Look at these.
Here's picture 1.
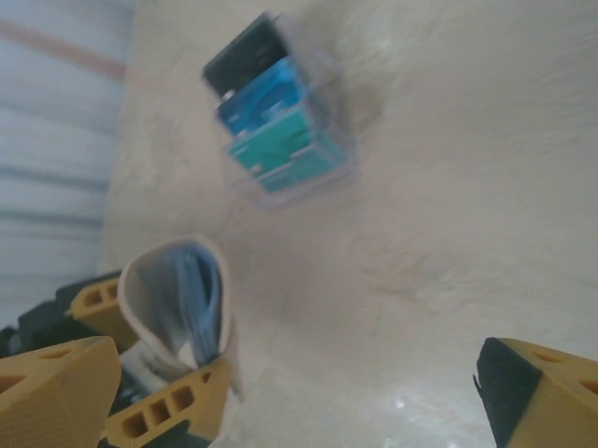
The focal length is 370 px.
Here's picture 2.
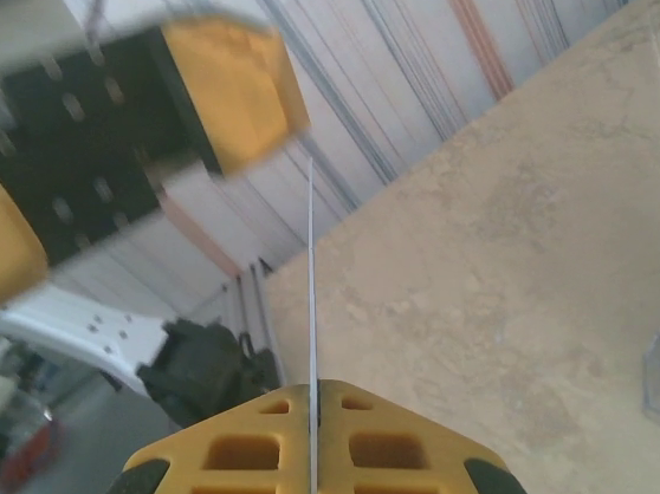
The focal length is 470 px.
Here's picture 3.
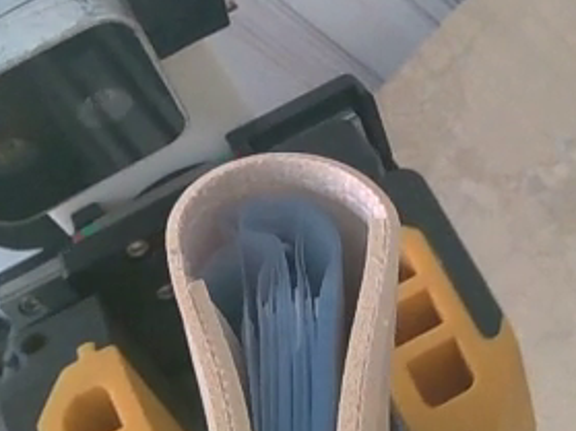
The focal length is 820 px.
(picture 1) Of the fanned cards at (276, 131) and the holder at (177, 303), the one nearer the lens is the holder.
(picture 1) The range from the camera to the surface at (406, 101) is 25.7 cm.
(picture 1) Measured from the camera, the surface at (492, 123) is 21.5 cm away.
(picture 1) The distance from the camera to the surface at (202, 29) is 47.6 cm.
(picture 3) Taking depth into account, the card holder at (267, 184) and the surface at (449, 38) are 59.0 cm apart.
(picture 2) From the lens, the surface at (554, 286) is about 41.8 cm away.
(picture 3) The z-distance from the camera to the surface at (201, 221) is 10.1 cm.
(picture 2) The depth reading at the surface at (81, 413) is 78.2 cm.
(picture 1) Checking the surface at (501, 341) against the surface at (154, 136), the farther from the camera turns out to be the surface at (154, 136).
